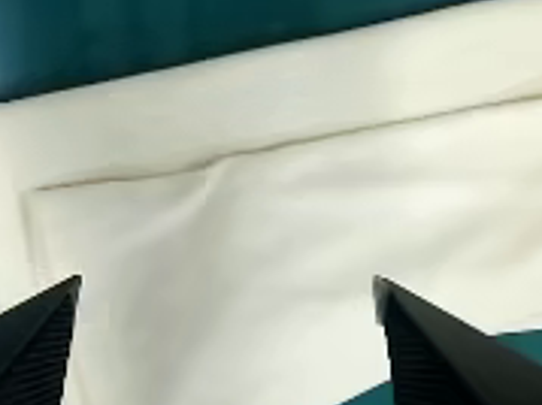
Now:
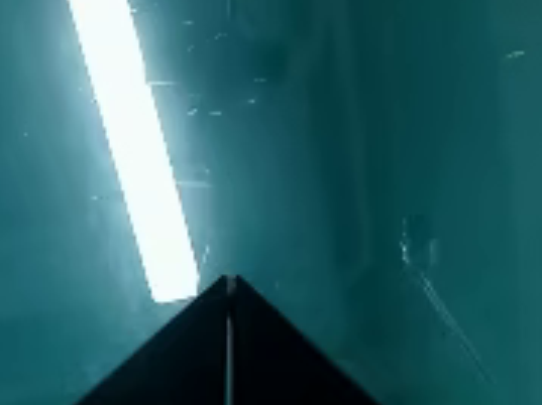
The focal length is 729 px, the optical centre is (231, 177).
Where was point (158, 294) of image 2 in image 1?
out of view
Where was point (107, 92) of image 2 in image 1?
out of view
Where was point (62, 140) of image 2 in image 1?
out of view
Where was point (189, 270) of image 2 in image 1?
out of view
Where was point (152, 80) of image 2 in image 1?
out of view
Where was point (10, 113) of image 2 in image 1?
out of view
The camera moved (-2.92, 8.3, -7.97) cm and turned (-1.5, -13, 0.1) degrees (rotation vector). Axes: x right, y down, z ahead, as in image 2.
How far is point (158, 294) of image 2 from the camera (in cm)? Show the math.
In image 1: out of view, so can't triangulate
Depth ~ 40.9 cm
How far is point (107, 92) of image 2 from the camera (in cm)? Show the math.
In image 1: out of view, so can't triangulate
Depth ~ 38.1 cm
